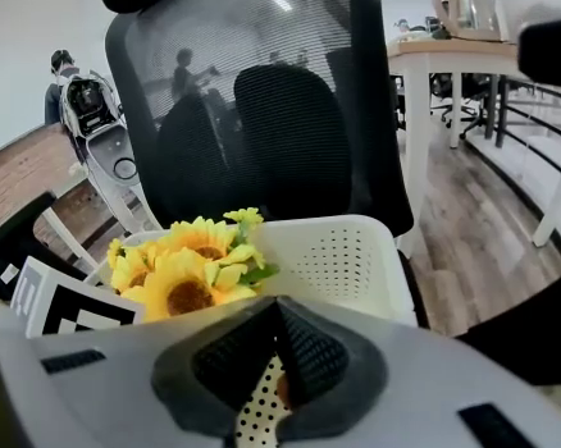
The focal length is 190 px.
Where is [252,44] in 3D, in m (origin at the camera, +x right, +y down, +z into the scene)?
(-0.034, -0.228, 0.185)

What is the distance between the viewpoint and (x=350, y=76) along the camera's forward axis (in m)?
0.174

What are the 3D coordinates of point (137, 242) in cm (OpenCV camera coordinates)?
(-22.9, 3.5, 27.3)

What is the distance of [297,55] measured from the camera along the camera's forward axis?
179mm

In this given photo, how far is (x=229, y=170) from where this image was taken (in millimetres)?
276

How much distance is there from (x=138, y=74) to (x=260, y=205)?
32.9cm

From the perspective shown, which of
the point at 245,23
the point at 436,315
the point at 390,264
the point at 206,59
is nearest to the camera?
the point at 390,264

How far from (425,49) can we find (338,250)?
19.18 inches

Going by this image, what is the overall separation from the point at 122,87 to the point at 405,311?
1.692ft

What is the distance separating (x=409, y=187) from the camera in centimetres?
53.5

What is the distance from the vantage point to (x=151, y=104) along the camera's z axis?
25.8 cm

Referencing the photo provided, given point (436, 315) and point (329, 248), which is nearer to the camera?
point (329, 248)

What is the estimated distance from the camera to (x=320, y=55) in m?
0.172

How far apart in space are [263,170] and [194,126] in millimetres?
131

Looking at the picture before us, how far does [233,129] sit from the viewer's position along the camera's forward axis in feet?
0.804

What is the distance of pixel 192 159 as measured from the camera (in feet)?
0.931

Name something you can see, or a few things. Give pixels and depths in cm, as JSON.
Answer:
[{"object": "basket", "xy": [349, 251], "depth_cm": 18.9}, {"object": "black office chair", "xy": [250, 85], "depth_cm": 21.1}]

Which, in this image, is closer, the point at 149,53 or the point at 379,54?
the point at 379,54
